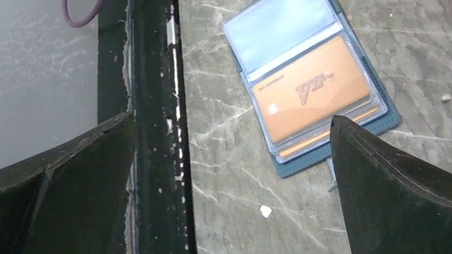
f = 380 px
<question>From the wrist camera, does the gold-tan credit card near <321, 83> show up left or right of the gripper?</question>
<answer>Right, no doubt.</answer>
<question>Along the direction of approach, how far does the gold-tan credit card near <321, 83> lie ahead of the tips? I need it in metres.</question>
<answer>0.104 m from the fingertips.</answer>
